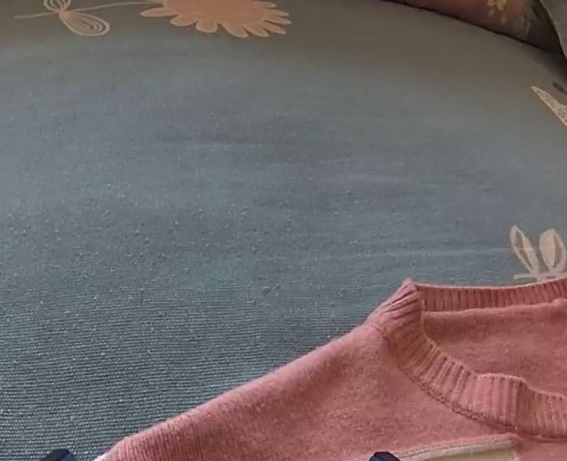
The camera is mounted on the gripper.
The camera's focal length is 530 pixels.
Let me know the depth of point (397, 234). Answer in inches. -> About 11.6 in.
Let me know the depth of point (551, 199). Answer in inches. -> About 14.8 in.
Let me know the depth of point (473, 443). Answer in inches. -> About 8.0 in.
Let me know the depth of point (427, 54). Answer in inches. -> About 20.9 in.
Let me know the depth of point (27, 63). Answer in inches. -> About 13.7 in.
Let me know the depth of point (311, 320). Answer in inches. -> About 9.2 in.
the depth at point (55, 428) (inches)? -> 6.5 in, roughly.
Between point (427, 54) and point (397, 234), how far is it (inches)? -> Close to 12.5 in.
